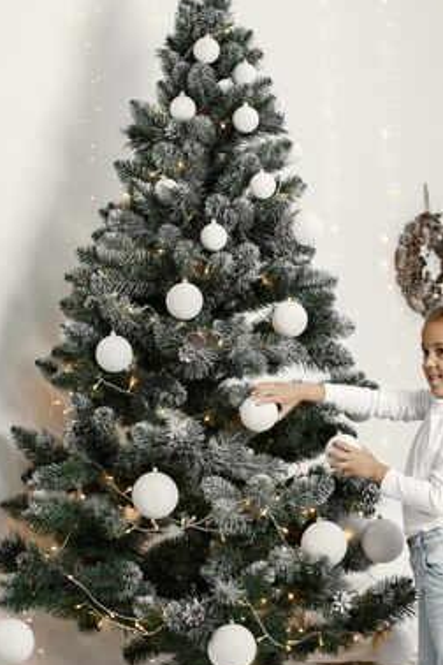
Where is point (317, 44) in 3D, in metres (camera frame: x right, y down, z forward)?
(0.30, -0.90, 4.17)

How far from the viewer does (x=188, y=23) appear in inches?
123

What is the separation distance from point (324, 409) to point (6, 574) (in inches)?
32.8

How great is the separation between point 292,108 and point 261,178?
3.82 feet

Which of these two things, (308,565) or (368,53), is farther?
(368,53)

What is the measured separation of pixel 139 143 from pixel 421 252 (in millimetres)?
1568

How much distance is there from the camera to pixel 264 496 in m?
2.84

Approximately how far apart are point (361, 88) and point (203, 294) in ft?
5.21

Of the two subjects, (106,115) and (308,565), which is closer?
(308,565)

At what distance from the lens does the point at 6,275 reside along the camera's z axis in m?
3.37

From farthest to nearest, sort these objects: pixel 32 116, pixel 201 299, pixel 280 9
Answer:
pixel 280 9 → pixel 32 116 → pixel 201 299

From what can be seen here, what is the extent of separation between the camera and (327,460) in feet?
9.75

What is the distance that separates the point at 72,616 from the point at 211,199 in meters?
0.97

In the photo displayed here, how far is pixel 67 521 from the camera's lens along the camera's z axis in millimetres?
2822

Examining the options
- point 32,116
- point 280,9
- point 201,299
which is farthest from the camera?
point 280,9

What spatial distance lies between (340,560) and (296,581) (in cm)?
11

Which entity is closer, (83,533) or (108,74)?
(83,533)

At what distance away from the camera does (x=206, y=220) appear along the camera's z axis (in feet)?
9.77

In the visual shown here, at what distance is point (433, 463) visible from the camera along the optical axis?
2936 mm

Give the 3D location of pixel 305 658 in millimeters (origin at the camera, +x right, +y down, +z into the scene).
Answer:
(193, 753, 3036)

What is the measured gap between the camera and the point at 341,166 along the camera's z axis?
13.8 ft

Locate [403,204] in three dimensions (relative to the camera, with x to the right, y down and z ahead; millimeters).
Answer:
(606, -424, 4402)

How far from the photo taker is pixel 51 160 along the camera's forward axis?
3.48 m
